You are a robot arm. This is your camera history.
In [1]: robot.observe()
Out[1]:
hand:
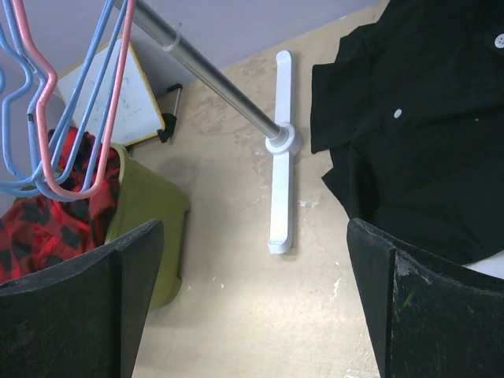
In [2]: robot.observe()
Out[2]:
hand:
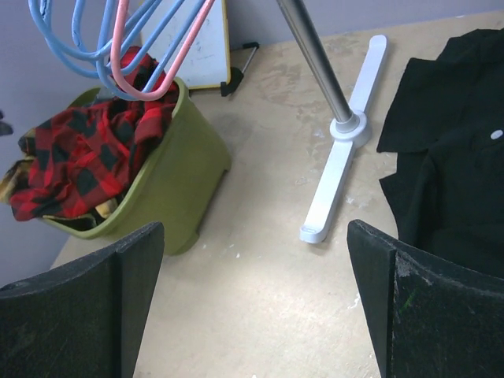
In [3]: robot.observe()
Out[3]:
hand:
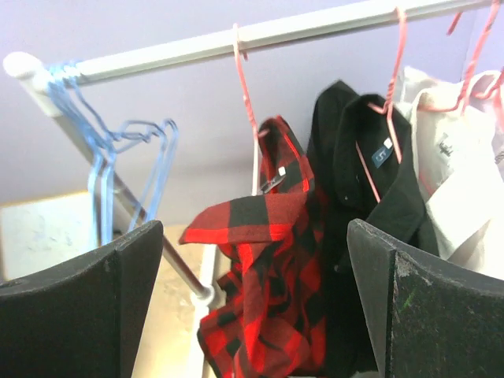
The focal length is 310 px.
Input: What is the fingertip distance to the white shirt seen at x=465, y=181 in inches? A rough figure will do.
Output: The white shirt seen at x=465, y=181 lies roughly 8 inches from the fingertips.
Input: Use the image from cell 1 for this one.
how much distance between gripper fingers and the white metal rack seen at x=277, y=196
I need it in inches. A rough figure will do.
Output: Distance from the claw tips to the white metal rack seen at x=277, y=196 is estimated at 13 inches.
